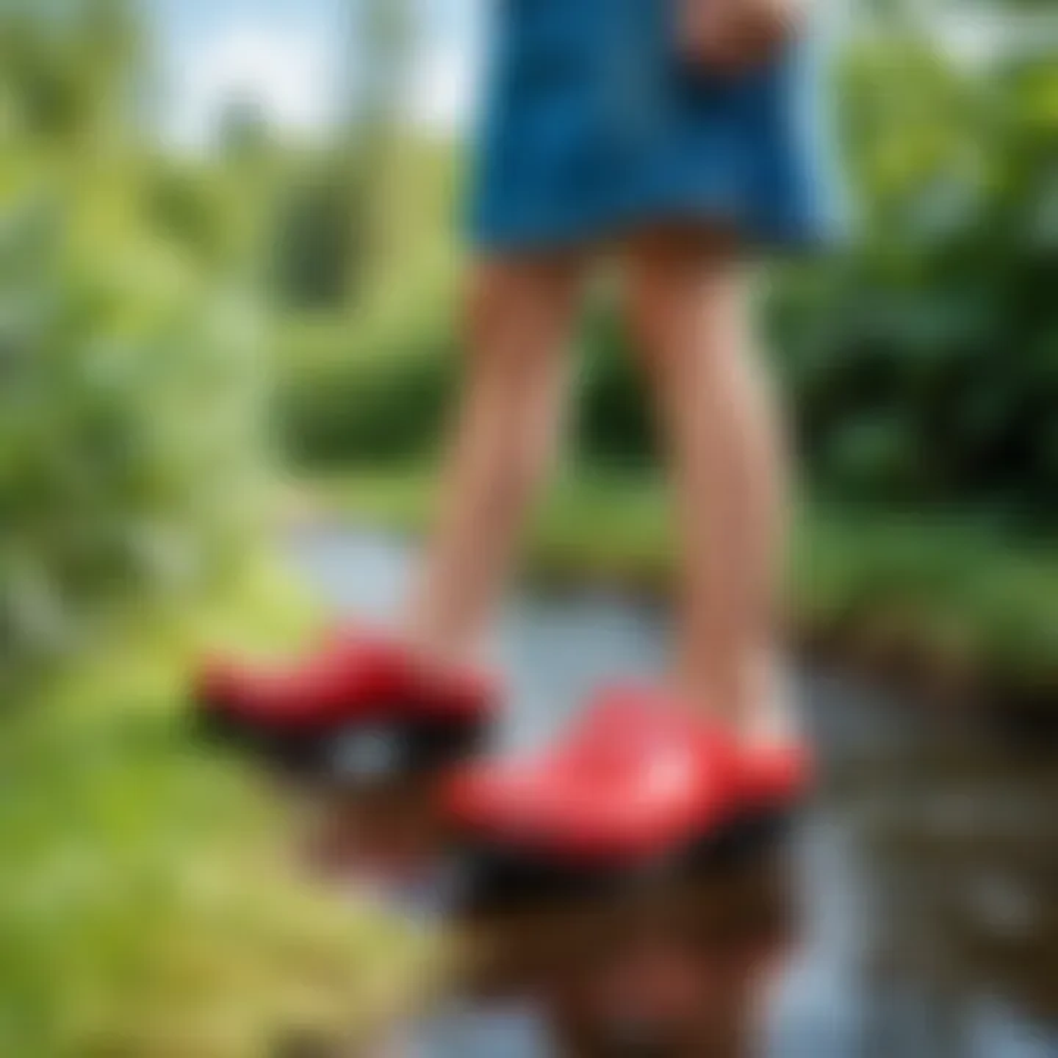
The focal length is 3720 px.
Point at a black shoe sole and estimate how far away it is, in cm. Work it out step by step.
Position in the image: (601, 879)
Edge pixels: (454, 888), (786, 835)
Size in pixels = sqrt((786 - 454)^2 + (888 - 835)^2) = 336 px
Real size: about 18.5 cm
Depth = focal length * real size / size in pixels = 3720 * 18.5 / 336 = 204.8 cm
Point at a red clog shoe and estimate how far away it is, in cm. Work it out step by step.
Position in the image: (595, 804)
Edge pixels: (457, 857), (736, 751)
Size in pixels = sqrt((736 - 457)^2 + (857 - 751)^2) = 298 px
Real size: about 16.5 cm
Depth = focal length * real size / size in pixels = 3720 * 16.5 / 298 = 206.0 cm
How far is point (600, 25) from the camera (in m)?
2.100
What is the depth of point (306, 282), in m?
2.677
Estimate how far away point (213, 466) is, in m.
2.383
